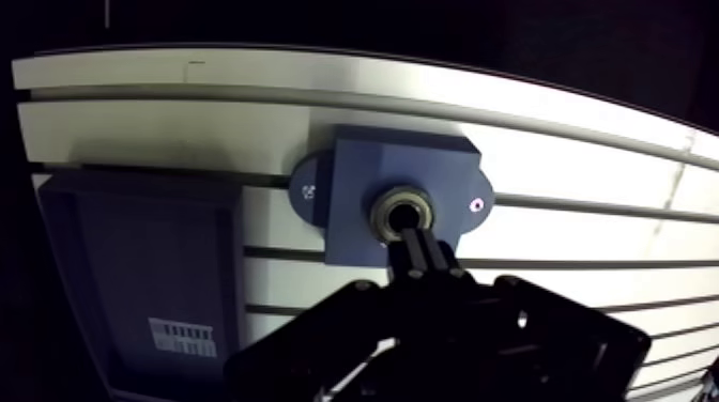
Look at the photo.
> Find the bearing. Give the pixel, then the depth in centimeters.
(x=403, y=212), 21cm
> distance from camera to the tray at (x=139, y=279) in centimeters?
That's 25cm.
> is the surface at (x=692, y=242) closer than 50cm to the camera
Yes
